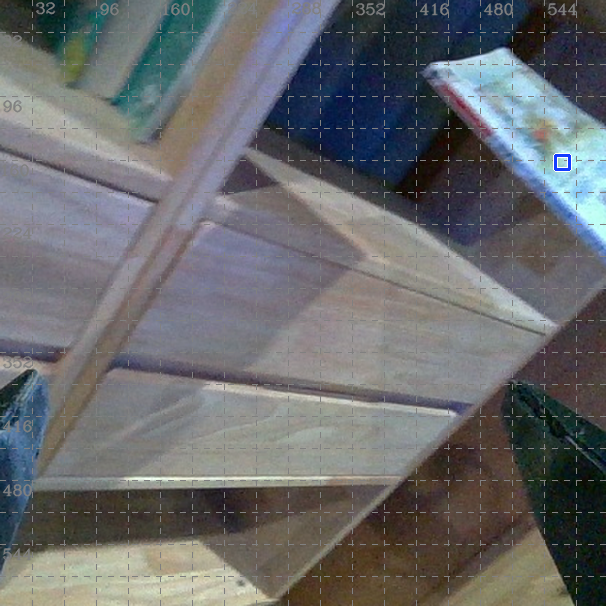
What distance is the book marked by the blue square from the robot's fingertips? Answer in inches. 14
